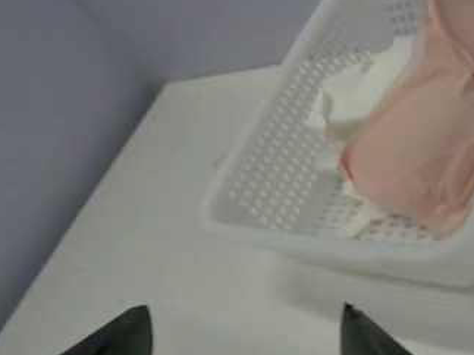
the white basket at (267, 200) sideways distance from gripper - 0.6 cm to the right
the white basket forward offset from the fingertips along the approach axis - 31.0 cm
